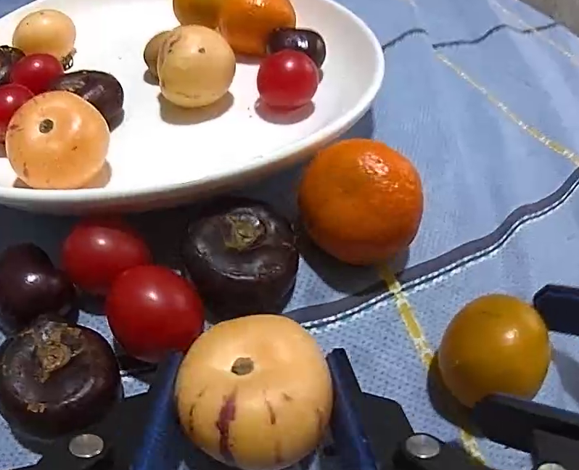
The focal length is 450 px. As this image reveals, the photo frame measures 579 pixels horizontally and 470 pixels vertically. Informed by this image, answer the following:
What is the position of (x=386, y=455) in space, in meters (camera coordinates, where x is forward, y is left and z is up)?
(0.077, -0.019, -0.042)

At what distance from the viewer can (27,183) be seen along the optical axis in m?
0.152

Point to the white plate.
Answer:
(144,181)

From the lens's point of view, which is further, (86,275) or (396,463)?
(86,275)

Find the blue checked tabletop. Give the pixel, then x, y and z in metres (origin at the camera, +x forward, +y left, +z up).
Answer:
[514,80], at (0.290, -0.169, 0.116)

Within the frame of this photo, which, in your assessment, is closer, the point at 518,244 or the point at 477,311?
the point at 477,311

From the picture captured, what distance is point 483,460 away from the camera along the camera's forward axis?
12.1 cm

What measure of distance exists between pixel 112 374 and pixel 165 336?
0.019 meters

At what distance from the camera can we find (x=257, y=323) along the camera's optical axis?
111 millimetres

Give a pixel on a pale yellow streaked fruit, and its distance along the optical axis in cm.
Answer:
(254, 392), 9.3 cm

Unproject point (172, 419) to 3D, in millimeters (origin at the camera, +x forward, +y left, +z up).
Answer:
(99, 28, -45)

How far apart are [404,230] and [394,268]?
0.026 metres

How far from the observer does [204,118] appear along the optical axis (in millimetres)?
210

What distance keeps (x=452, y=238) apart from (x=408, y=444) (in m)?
0.121

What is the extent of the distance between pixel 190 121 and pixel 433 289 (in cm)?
13.5

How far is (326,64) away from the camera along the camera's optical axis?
9.68 inches

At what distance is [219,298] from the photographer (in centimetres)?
13.7

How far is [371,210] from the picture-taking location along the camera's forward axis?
14.1 centimetres

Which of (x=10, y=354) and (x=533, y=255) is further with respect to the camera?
(x=533, y=255)

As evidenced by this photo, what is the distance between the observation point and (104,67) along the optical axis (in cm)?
24.2
